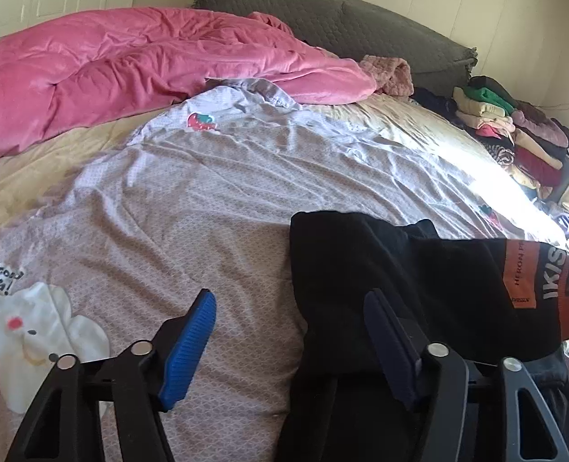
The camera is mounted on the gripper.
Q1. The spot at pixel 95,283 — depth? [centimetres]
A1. 17.9 centimetres from the camera.

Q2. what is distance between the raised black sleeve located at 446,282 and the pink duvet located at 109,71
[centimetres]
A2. About 69.4 centimetres apart.

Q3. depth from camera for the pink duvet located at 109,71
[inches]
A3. Depth: 17.3 inches.

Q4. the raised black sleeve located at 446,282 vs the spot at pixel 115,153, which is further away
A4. The spot at pixel 115,153.

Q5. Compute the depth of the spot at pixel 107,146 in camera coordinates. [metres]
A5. I'd say 0.350 metres.

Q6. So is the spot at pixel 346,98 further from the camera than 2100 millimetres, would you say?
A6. no

